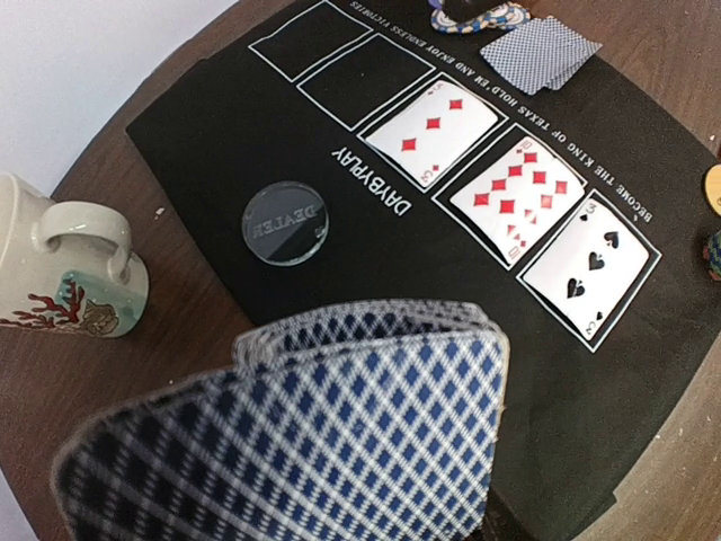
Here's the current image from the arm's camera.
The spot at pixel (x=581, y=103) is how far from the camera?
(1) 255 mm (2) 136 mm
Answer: 1
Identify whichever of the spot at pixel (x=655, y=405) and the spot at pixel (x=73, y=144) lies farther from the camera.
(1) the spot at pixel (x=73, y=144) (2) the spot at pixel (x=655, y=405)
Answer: 1
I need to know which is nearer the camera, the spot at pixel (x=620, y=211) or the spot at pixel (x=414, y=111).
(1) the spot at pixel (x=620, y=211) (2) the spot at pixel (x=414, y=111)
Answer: 1
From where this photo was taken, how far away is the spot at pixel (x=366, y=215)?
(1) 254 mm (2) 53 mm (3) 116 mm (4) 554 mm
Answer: 1
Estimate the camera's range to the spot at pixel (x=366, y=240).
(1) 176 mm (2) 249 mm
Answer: 2
